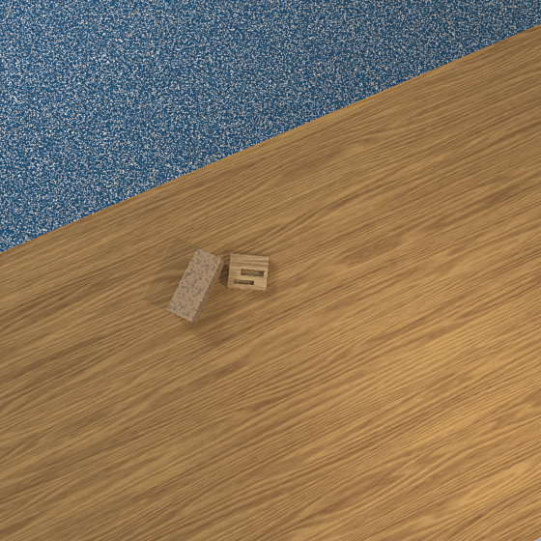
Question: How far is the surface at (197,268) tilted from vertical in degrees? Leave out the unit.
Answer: 90

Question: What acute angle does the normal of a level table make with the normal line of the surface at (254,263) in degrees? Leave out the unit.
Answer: 0

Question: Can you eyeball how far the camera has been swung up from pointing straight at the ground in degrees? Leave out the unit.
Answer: 11

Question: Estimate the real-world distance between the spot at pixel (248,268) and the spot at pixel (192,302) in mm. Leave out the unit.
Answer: 111

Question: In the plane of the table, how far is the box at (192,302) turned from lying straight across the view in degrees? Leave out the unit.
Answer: 66

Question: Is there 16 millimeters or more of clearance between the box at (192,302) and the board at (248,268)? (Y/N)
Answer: N.

